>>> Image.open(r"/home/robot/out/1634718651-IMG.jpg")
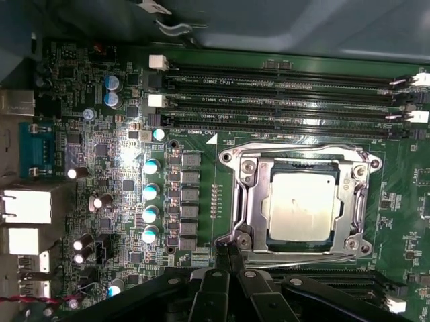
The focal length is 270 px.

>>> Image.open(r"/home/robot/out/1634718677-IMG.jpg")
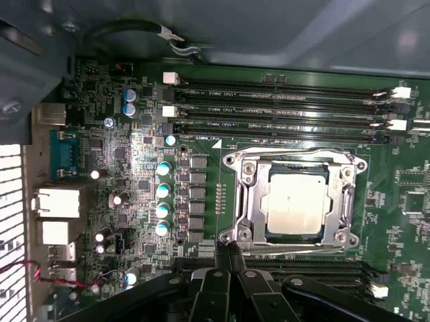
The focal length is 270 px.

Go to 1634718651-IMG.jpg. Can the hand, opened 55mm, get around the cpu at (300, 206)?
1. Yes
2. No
1
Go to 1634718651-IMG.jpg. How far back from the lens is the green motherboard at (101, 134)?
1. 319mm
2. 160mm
2
